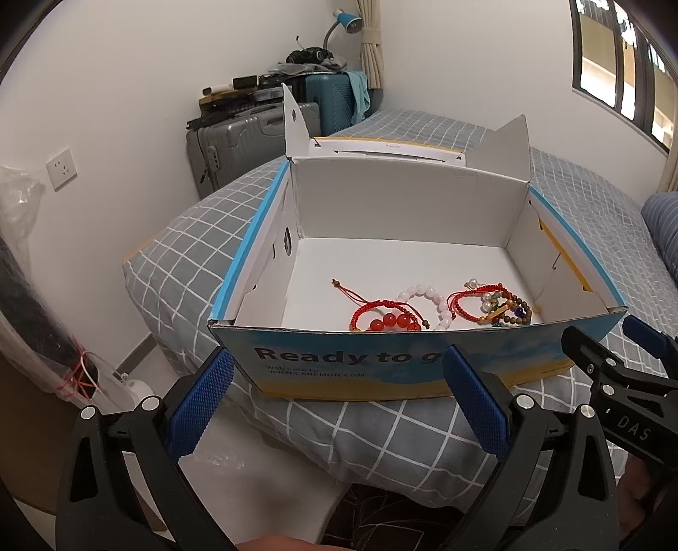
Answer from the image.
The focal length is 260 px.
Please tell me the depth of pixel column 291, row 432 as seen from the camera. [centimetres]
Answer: Maybe 22.3 cm.
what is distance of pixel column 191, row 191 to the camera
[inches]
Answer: Its depth is about 31.4 in.
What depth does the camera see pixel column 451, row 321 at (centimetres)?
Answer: Around 26.4 cm.
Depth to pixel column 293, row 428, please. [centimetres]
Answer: I'd estimate 22.1 cm.
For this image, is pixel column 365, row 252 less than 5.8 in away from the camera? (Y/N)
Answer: N
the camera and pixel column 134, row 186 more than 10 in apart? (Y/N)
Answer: Y
